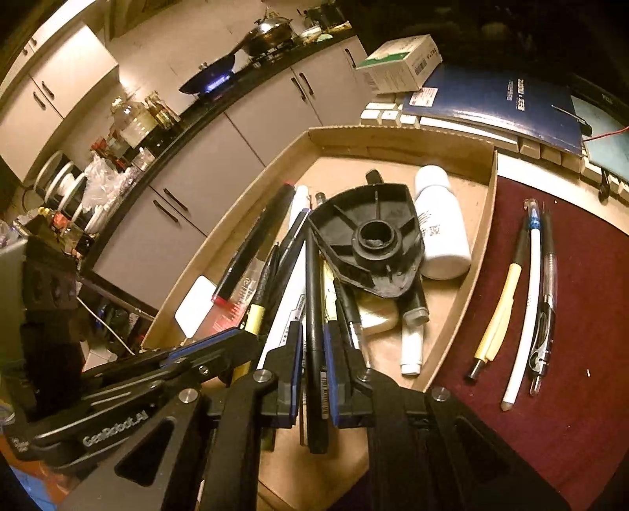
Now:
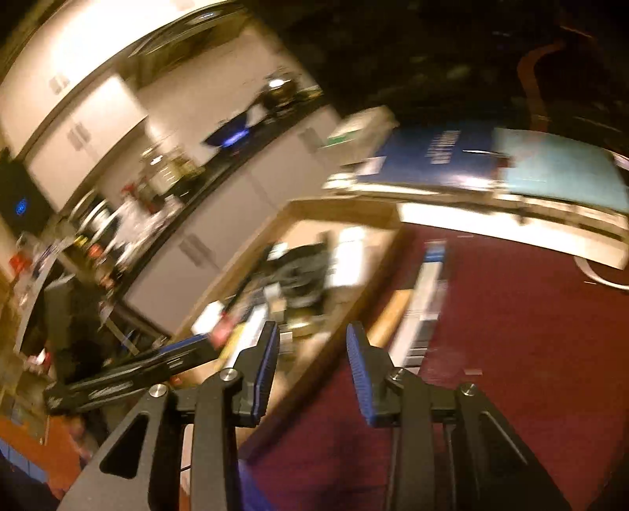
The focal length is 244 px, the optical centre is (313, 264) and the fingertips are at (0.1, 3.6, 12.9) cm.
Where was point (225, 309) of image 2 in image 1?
[224, 290]
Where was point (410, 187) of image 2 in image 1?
[480, 128]
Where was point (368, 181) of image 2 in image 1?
[422, 114]
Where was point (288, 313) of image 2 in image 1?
[353, 301]
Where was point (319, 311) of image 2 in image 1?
[411, 296]
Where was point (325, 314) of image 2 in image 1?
[419, 300]
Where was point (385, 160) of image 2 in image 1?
[438, 94]
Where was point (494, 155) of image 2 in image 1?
[573, 117]
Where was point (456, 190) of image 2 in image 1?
[541, 145]
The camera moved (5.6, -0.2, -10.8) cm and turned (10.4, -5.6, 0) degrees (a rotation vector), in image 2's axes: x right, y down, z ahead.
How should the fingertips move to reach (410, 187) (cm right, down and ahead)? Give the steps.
Same point in image 1: (480, 128)
Lens distortion: too large to triangulate
Estimated depth ≈ 26.7 cm
Right of the camera ≈ 11.6 cm
Down from the camera ≈ -9.3 cm
From the fingertips = (right, down, depth) − fingertips = (11.6, -9.3, 26.7) − (0.1, 3.6, 12.9) = (11.5, -12.9, 13.8) cm
Between the fingers? no
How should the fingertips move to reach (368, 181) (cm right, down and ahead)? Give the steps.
Same point in image 1: (422, 114)
Lens distortion: too large to triangulate
Estimated depth ≈ 31.0 cm
Right of the camera ≈ 7.5 cm
Down from the camera ≈ -11.3 cm
From the fingertips = (right, down, depth) − fingertips = (7.5, -11.3, 31.0) − (0.1, 3.6, 12.9) = (7.4, -14.9, 18.1) cm
Between the fingers? no
